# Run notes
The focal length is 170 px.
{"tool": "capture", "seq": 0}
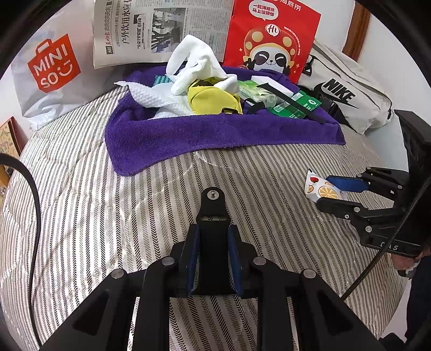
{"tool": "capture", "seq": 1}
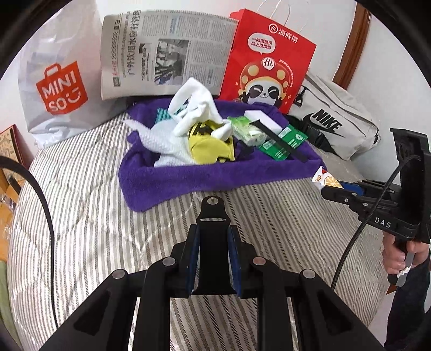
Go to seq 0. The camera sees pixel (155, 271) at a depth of 6.9 centimeters.
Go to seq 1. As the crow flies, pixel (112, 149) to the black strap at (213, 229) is 23.1 centimeters.
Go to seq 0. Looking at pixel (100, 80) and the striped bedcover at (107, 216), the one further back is pixel (100, 80).
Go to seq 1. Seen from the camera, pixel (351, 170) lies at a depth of 39.0 centimeters.
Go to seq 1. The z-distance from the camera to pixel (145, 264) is 14.9 centimeters.
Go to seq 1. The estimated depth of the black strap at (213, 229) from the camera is 12.0 centimeters.
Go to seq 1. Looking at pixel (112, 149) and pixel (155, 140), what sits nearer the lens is pixel (155, 140).
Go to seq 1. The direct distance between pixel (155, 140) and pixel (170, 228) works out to 10.6 centimeters.
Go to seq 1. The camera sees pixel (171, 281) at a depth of 6.8 centimeters.
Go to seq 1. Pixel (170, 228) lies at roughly 18.1 centimeters from the camera.
